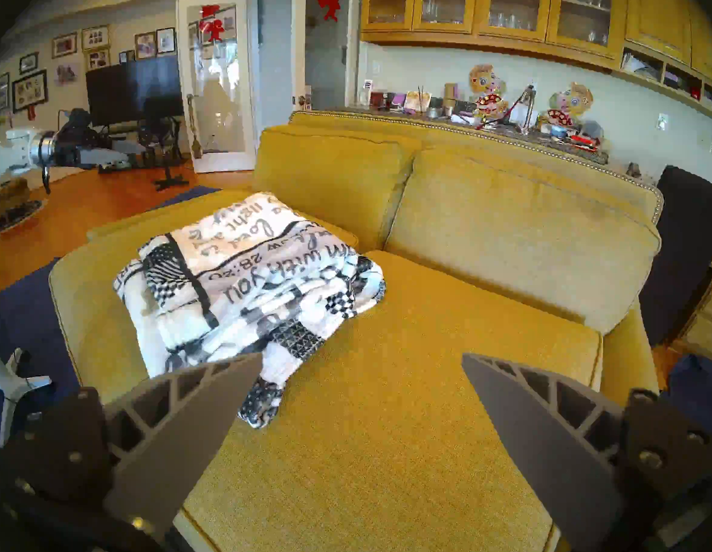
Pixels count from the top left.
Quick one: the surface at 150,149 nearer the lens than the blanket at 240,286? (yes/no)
No

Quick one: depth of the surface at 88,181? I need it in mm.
3411 mm

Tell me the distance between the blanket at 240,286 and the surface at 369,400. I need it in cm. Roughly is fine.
23 cm

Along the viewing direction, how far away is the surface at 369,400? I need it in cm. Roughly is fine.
38 cm

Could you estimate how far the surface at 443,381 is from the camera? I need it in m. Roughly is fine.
0.41 m

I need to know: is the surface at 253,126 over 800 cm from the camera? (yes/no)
No

